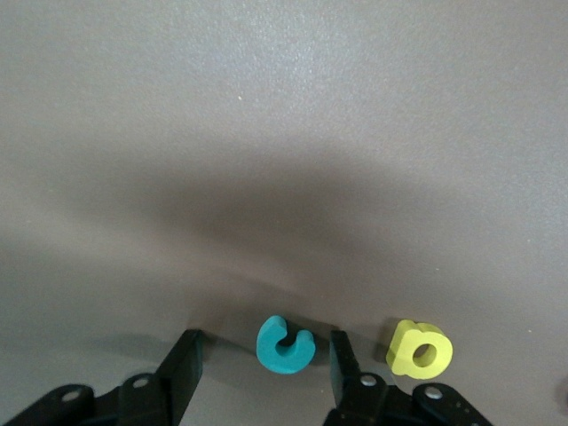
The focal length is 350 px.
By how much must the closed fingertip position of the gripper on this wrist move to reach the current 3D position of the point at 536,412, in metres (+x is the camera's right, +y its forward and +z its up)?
(0.133, 0.003, -0.034)

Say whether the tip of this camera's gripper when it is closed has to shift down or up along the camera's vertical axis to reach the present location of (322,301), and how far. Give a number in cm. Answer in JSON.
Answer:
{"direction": "up", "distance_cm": 2.6}

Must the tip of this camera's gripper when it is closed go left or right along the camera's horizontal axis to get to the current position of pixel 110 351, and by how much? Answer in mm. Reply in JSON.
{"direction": "left", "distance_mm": 68}

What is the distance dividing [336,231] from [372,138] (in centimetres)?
3.9

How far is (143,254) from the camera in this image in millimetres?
141

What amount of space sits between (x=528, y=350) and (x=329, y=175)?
0.126 metres

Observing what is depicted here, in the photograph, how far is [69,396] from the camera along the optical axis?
0.336ft

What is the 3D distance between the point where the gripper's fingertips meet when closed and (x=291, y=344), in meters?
0.018

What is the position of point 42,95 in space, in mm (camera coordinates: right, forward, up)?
(-89, 125, 44)

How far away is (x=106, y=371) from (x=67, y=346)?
0.020m

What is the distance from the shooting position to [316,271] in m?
0.145

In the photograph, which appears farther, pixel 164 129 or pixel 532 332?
pixel 532 332

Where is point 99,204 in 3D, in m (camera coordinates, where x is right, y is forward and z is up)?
(-0.074, 0.135, 0.005)

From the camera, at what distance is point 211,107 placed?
12.7 centimetres

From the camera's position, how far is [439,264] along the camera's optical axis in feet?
0.479

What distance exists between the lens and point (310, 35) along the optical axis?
122 mm

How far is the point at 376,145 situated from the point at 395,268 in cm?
5.3

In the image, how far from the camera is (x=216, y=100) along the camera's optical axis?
0.127 metres

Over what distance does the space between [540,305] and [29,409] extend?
0.642 ft

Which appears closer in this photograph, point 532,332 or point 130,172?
point 130,172

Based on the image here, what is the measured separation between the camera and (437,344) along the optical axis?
0.487 ft

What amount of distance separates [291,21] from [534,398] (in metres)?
0.201

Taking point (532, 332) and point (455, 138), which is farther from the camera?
point (532, 332)

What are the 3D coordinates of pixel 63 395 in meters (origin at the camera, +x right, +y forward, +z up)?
(-0.067, 0.103, -0.054)

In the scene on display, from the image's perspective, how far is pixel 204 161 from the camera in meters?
0.132
